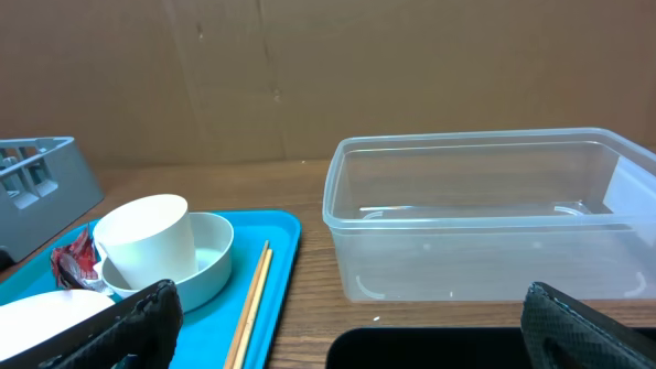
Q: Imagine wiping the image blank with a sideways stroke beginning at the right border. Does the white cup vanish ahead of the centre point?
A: no
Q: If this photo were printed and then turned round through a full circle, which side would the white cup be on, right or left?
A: left
